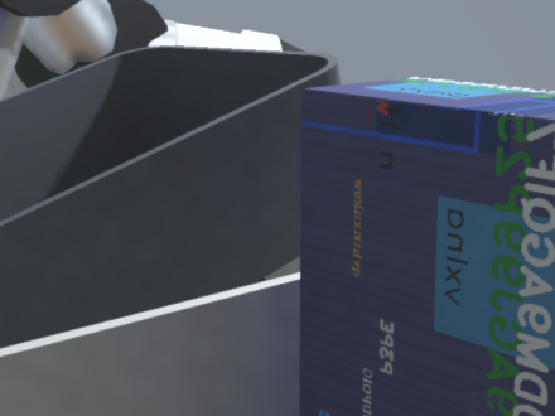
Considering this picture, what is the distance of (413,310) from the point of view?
0.441 m

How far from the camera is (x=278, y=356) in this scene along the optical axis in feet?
1.708

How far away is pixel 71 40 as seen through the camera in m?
0.974

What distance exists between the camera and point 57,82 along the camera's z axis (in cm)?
66.0

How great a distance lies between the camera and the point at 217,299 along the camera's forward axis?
0.491m

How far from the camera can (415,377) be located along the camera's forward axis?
445mm

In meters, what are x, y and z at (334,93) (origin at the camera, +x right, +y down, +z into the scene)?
(0.022, -0.043, 0.459)

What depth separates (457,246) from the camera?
42.0cm

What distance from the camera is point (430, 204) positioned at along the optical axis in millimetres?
427

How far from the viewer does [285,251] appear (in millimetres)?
580
